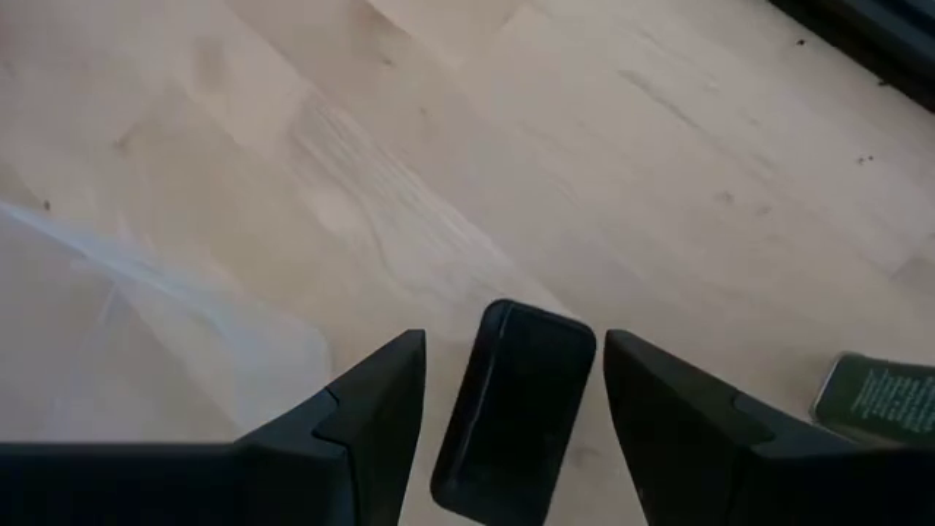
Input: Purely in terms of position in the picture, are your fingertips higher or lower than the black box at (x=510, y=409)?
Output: The fingertips are higher in the picture.
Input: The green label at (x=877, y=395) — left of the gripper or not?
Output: no
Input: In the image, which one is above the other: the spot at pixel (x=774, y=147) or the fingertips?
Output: In the image, the spot at pixel (x=774, y=147) is above the fingertips.
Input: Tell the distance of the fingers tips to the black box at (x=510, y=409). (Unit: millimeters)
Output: It measures 22 millimeters.
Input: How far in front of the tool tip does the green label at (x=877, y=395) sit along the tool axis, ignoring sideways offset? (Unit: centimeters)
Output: Around 3.5 centimeters to go.
